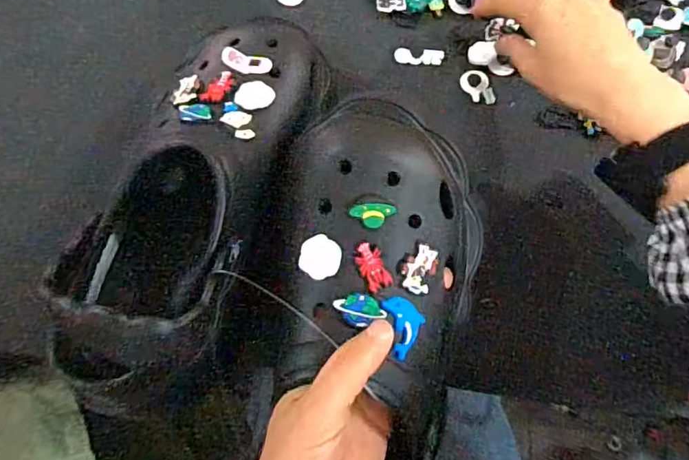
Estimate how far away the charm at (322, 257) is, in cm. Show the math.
Endpoints: (319, 233), (319, 280)
Actual size ≈ 2.5 cm
Apparent size = 280 − 233 = 47 px
Focal length ≈ 530 px
Distance from the camera = focal length × actual size ÷ apparent size = 530 × 2.5 ÷ 47 = 28.2 cm
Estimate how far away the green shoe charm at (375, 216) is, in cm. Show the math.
Endpoints: (347, 212), (396, 212)
Actual size ≈ 2.7 cm
Apparent size = 396 − 347 = 49 px
Distance from the camera = focal length × actual size ÷ apparent size = 530 × 2.7 ÷ 49 = 29.2 cm
